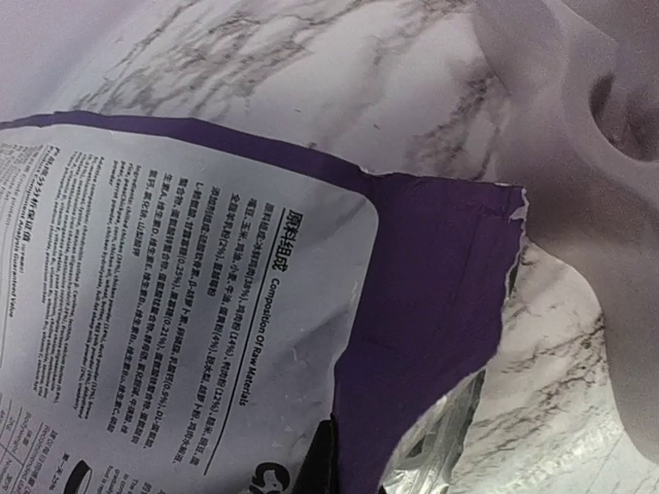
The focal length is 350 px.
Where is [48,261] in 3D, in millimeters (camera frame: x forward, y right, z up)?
(95, -102, -3)

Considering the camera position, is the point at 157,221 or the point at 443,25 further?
the point at 443,25

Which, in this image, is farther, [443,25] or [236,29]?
[236,29]

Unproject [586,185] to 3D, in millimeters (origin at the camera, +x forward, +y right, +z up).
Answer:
(89, 79, 22)

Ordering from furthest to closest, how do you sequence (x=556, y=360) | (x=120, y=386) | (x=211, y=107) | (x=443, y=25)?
(x=211, y=107), (x=443, y=25), (x=556, y=360), (x=120, y=386)

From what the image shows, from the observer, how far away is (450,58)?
15.5cm

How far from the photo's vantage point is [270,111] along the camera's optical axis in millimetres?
180

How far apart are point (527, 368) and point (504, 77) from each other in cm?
13.5

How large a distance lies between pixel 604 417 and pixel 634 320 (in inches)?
1.82

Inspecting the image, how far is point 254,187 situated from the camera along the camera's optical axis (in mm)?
110

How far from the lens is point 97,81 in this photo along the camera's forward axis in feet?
0.846

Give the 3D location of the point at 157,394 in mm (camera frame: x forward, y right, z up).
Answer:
(100, -60, -47)

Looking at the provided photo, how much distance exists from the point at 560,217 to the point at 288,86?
153mm

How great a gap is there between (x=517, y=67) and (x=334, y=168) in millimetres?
100

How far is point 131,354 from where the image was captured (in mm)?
100

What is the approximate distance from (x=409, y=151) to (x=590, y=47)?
3.63 inches

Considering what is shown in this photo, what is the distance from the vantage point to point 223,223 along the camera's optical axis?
0.108m

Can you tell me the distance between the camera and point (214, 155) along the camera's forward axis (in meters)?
0.109

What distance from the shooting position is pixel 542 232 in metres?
0.125

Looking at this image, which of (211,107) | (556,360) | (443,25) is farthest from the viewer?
(211,107)

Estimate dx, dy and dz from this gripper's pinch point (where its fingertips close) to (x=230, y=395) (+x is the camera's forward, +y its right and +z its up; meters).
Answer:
(0.011, -0.036, 0.007)

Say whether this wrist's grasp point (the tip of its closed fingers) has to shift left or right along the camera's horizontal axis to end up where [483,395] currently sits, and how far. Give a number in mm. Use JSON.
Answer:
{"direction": "right", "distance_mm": 59}

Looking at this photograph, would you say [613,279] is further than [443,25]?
No

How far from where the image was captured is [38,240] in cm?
9.4

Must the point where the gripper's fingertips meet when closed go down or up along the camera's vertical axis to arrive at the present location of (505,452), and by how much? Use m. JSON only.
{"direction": "down", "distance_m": 0.029}

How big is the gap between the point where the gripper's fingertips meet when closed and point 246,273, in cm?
5.8

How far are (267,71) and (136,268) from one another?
14.5 centimetres
